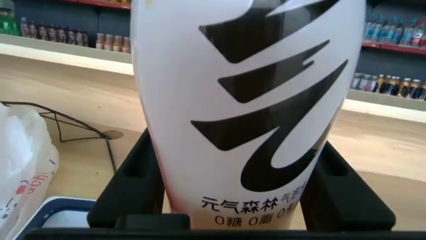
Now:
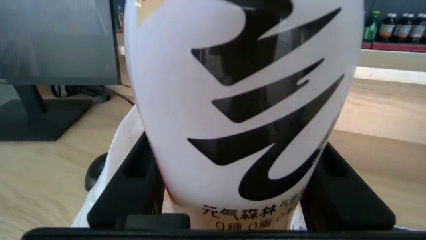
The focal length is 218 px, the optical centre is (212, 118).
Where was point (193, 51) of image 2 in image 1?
moved
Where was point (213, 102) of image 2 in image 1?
moved
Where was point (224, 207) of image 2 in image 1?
moved
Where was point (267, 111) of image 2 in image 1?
moved
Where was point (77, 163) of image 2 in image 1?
out of view
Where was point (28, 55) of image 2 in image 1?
out of view
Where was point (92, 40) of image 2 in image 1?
out of view
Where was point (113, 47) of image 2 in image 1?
out of view
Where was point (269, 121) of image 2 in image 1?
moved
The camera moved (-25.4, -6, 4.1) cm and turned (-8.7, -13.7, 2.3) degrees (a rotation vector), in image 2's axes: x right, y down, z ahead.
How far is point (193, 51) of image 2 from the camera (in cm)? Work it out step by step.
Same point in image 1: it moved, so can't triangulate
Depth by eye ≈ 4.9 cm
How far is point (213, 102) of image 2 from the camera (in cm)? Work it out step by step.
Same point in image 1: it moved, so can't triangulate
Depth by eye ≈ 5.5 cm
